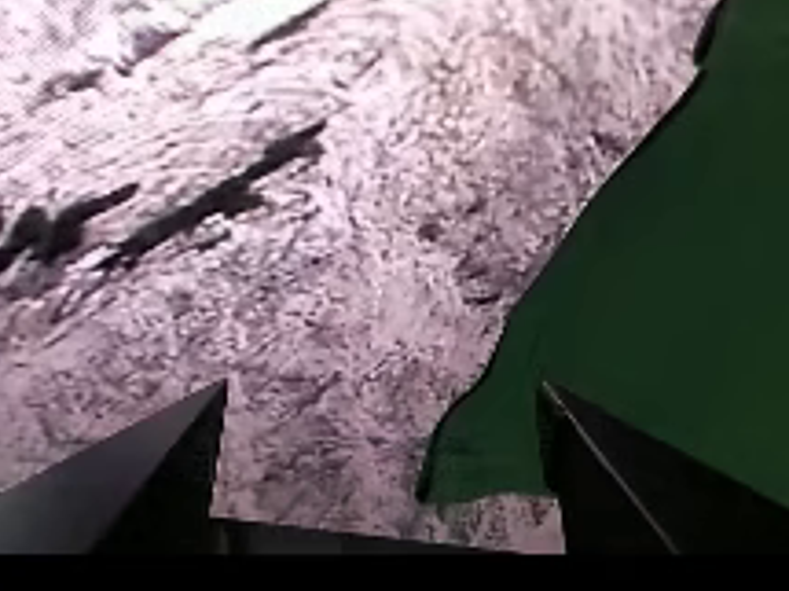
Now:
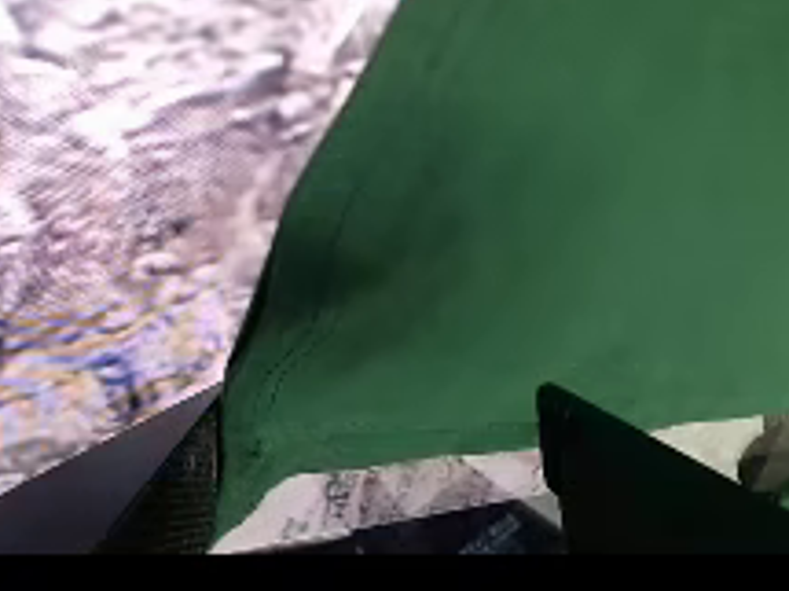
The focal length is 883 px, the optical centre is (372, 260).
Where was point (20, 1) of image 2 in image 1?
[354, 195]
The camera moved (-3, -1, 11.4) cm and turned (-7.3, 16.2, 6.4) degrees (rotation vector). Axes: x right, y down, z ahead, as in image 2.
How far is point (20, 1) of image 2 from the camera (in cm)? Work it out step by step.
Same point in image 1: (354, 195)
Lens distortion: small
Corrected for the turn = (354, 195) rotated by (7.3, -16.2, -6.4) degrees = (79, 91)
Disparity in y = 91 − 1 = 90 px
Pixels from centre = 91 − 260 = -169 px
Depth = (focal length × move down − pixels from centre × move ahead) ÷ disparity = (883 × (-1) − (-169) × 11.4) ÷ 90 = (-883 − (-1926.6)) ÷ 90 = 1043.6 ÷ 90 = 11.6 cm
